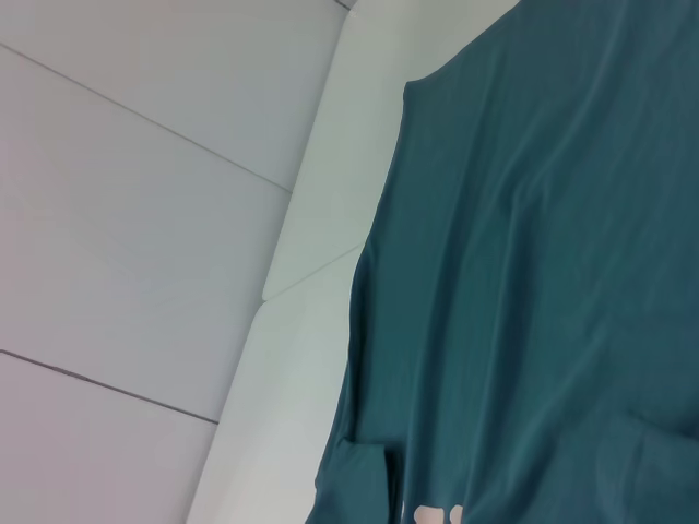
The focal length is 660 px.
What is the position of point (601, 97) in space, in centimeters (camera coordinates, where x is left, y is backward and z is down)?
(-16.6, -45.3, -11.4)

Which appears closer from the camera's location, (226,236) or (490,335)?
(490,335)

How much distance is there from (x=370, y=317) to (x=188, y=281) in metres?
0.435

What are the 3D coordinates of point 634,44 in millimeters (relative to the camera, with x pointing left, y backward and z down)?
(-185, -446, -148)

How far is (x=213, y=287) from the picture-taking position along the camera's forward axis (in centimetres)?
98.9

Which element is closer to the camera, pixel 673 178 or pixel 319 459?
pixel 673 178

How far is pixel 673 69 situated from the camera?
15.90 inches

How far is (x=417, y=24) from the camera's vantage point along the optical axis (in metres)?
0.872

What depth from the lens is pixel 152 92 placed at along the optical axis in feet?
3.381

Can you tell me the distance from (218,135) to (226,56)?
5.78 inches

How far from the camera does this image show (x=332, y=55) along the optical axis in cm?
121.1

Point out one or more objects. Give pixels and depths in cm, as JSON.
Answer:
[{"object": "shirt", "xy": [523, 274], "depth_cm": 44.2}]

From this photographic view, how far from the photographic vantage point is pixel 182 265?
0.977 metres

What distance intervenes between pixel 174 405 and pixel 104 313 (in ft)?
0.516

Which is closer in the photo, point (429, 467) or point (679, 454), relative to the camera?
point (679, 454)

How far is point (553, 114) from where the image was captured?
0.495 metres

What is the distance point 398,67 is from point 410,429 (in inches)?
21.48

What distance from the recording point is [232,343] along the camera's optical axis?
3.200 feet
